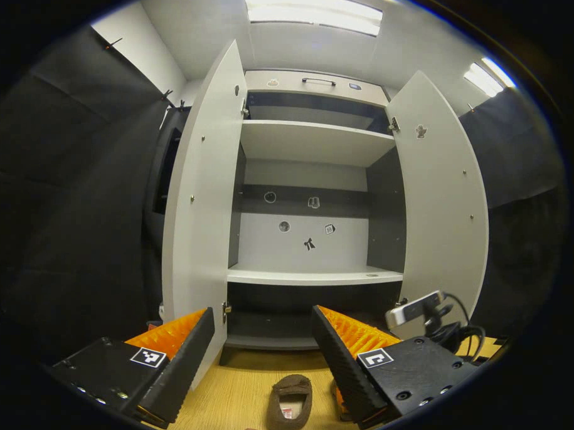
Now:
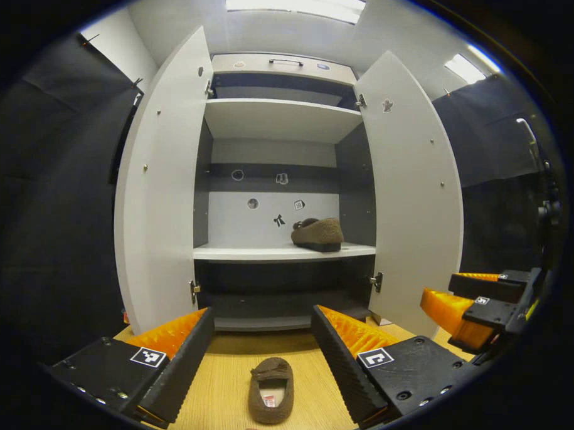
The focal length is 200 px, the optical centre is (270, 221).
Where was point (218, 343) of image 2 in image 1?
[241, 359]
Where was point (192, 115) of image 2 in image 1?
[230, 136]
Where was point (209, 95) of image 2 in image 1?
[244, 115]
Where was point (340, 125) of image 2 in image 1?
[373, 148]
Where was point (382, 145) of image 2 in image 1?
[414, 172]
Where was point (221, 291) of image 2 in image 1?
[249, 311]
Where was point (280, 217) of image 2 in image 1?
[310, 240]
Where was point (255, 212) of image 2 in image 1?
[285, 235]
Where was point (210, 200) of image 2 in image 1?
[242, 222]
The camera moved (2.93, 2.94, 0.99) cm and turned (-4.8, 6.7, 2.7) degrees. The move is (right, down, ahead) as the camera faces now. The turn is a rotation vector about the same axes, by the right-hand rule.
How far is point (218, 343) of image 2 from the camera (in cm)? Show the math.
Match in image 1: (241, 359)
Lens distortion: too large to triangulate
Estimated depth ≈ 47.1 cm
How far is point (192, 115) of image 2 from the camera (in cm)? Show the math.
Match in image 1: (230, 136)
Lens distortion: too large to triangulate
Estimated depth ≈ 39.5 cm
